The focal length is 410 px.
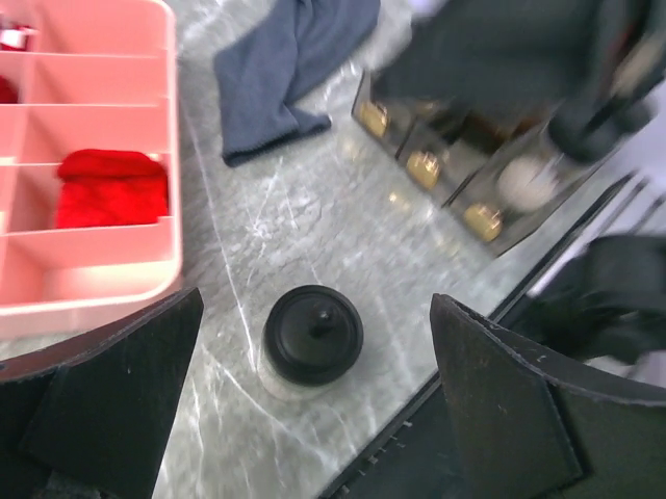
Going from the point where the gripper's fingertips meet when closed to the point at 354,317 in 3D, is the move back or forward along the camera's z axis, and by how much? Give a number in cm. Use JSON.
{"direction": "forward", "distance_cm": 10.9}

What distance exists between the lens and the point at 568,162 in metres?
0.402

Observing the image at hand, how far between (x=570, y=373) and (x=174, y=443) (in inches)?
12.03

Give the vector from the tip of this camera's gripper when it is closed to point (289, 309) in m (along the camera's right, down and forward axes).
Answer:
(-0.020, 0.017, 0.101)

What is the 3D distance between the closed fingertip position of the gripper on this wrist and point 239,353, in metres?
0.215

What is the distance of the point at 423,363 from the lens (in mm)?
369

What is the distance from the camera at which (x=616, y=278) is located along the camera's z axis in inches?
11.57

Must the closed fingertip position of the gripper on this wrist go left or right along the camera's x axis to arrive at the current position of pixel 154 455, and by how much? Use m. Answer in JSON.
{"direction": "left", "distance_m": 0.043}

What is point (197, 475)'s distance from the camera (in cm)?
29.8

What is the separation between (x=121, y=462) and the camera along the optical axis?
95mm

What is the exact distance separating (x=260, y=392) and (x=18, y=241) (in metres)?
0.210

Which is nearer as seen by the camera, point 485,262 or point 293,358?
point 293,358

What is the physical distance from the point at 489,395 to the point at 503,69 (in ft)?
0.346

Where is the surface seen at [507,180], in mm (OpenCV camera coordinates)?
(187, -76, 431)

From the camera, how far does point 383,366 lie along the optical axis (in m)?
0.361

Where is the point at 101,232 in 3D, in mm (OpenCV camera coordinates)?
(-168, -15, 296)

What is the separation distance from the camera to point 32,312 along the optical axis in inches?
9.77

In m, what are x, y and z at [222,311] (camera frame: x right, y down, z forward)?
(-0.095, 0.051, 0.353)

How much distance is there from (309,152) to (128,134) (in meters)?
0.179

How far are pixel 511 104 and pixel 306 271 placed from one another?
0.270 meters

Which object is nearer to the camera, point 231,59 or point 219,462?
point 219,462

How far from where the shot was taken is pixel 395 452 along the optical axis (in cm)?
33.0

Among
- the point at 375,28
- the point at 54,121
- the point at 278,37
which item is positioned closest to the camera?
the point at 54,121

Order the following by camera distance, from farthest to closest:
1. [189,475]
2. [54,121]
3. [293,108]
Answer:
[293,108], [54,121], [189,475]

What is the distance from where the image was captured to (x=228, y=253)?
378 mm

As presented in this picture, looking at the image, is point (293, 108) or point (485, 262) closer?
point (485, 262)

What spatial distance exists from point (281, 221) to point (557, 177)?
0.950ft
